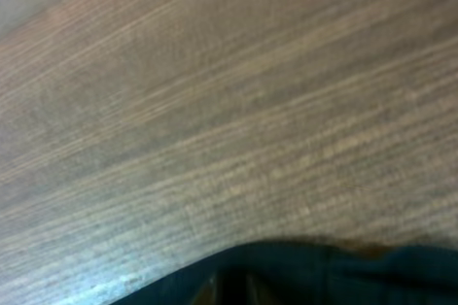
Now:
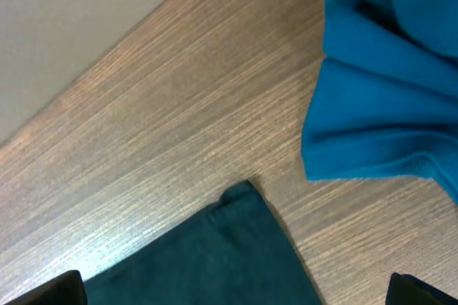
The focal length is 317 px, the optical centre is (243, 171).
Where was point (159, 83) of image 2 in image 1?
out of view
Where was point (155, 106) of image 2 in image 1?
[222, 31]
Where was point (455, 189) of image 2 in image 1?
out of view
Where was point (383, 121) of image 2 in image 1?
out of view
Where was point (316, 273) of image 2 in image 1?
out of view
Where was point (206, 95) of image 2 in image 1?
[348, 15]
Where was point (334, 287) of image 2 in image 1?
out of view
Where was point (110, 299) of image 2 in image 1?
out of view
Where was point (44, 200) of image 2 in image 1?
out of view
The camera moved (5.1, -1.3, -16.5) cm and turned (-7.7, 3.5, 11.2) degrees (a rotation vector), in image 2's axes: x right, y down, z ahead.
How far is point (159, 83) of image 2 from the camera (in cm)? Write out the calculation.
Same point in image 1: out of view, so can't triangulate
Depth ≈ 28.8 cm
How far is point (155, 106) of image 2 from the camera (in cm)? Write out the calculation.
Same point in image 1: (222, 31)
Lens distortion: small
Without the rotation = (222, 31) rotated by (7.7, -3.5, -11.2) degrees = (167, -15)
Disparity in y = -15 − 106 = -121 px
Pixels from centre = -15 − 171 = -186 px
Depth = (focal length × move down − pixels from centre × move ahead) ÷ disparity = (317 × (-1.3) − (-186) × (-16.5)) ÷ (-121) = (-412.1 − 3069) ÷ (-121) = -3481.1 ÷ (-121) = 28.8 cm
